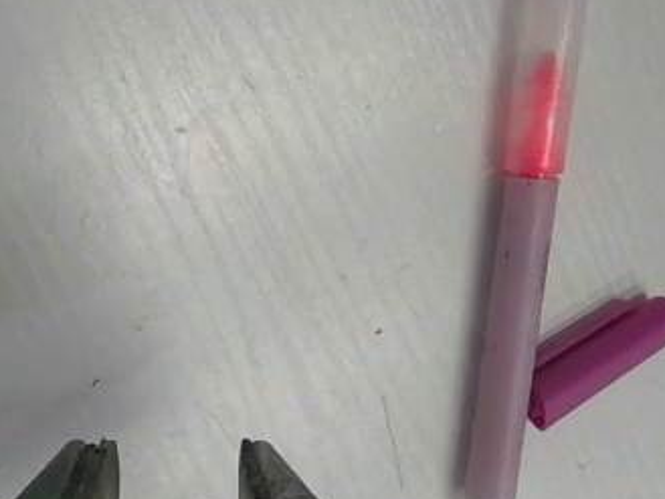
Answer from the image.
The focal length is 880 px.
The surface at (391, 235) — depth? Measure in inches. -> 7.7
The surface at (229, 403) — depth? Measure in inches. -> 7.4
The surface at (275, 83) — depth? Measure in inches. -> 7.1
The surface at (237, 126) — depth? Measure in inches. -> 7.1
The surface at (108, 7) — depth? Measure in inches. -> 6.6
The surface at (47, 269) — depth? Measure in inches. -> 6.6
